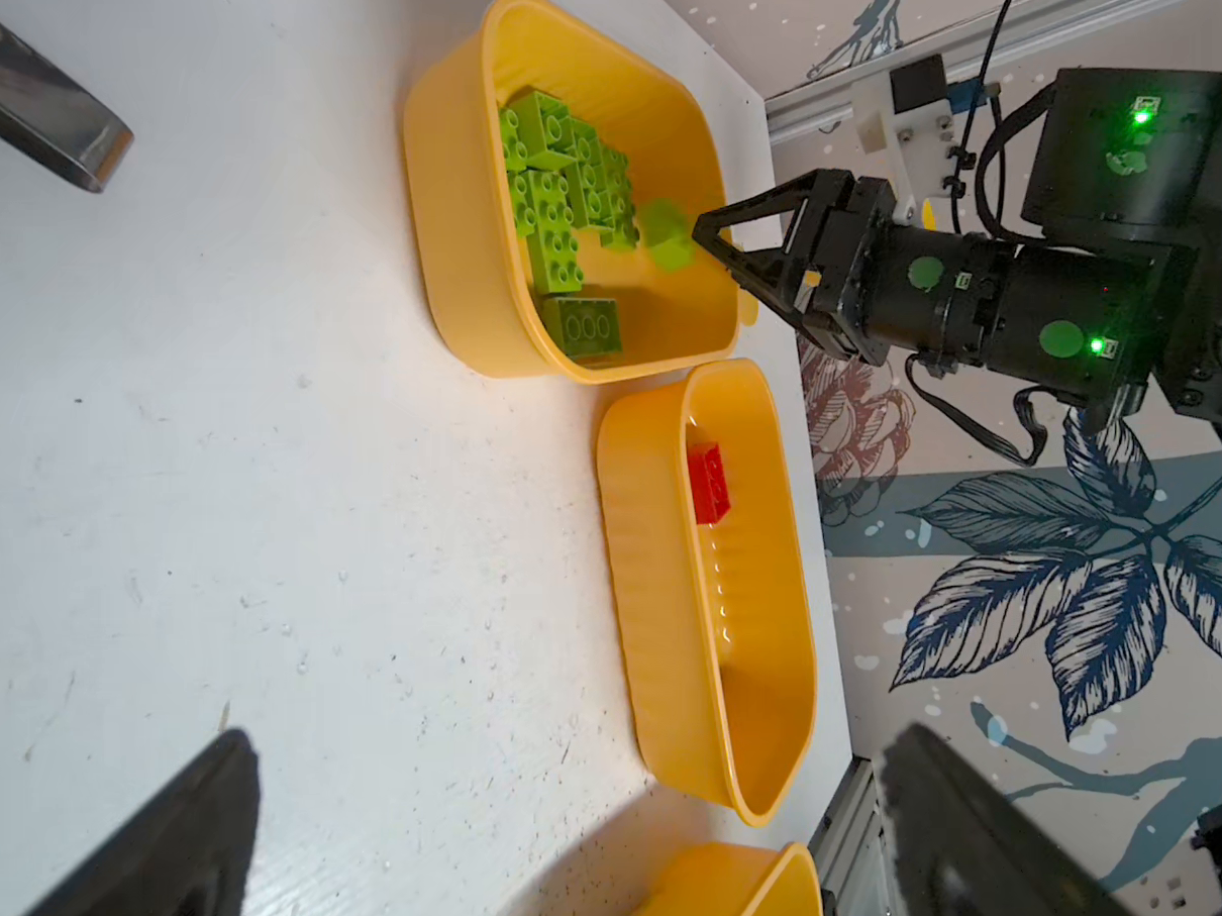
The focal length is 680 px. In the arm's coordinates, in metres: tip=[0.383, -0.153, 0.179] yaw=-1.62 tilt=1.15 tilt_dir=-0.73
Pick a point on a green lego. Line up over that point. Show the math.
Green lego: at (585, 322)
Spot straight below the gripper: (67, 693)
Gap right in the image ≈ 0.216 m
Gap up in the image ≈ 0.166 m
Image right, in the arm's axes = (cos(yaw), sin(yaw)) = (cos(-1.62), sin(-1.62)) = (-0.049, -0.999)
Image up, in the arm's axes = (-sin(yaw), cos(yaw)) = (0.999, -0.049)
Move = gap right × image right + gap up × image up = 0.216 × (-0.049, -0.999) + 0.166 × (0.999, -0.049) = (0.155, -0.224) m
Target = tip + move = (0.383, -0.153) + (0.155, -0.224) = (0.538, -0.377) m
Length of the move = √(0.155² + (-0.224)²) = 0.272 m
Lined up to begin with (within 0.02 m)? 0.272 ≥ 0.02, so no
